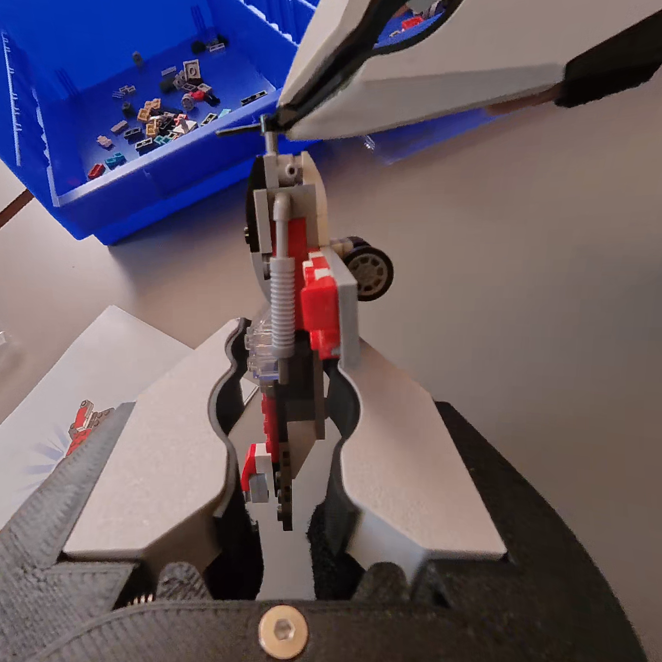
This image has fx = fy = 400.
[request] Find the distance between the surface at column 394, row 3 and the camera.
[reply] 4.1 inches
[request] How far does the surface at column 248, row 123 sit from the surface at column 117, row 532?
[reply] 10.3 inches
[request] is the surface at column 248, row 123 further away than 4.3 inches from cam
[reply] Yep
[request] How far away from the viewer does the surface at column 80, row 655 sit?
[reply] 1.6 inches
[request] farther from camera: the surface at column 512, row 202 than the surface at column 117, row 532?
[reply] Yep
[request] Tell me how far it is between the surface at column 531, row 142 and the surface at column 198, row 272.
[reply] 9.1 inches
